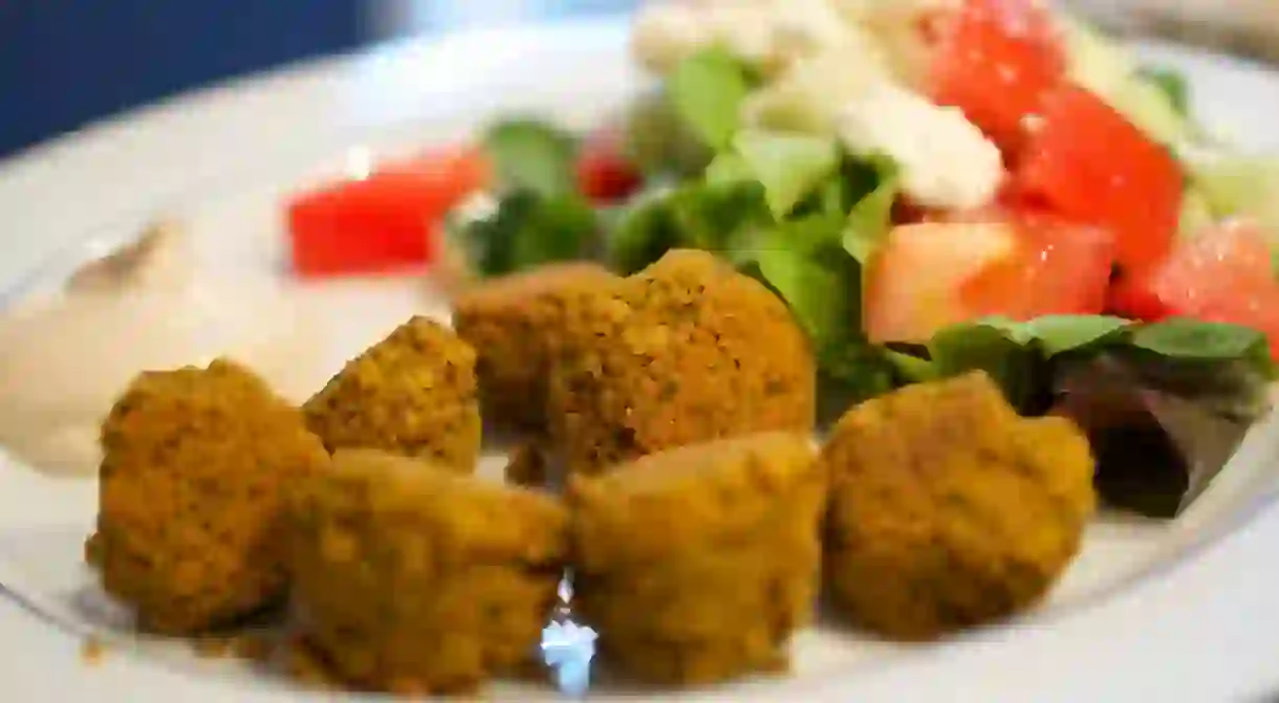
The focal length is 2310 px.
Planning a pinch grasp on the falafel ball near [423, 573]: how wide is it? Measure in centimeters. about 3.5 centimeters
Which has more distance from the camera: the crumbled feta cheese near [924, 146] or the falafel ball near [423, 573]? the crumbled feta cheese
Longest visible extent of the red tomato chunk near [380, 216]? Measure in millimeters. about 41 millimeters
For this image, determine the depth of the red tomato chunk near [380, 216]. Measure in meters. about 0.453 meters
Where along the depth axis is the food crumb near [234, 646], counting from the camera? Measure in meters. about 0.320 meters
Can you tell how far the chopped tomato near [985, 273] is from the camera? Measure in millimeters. about 373 millimeters
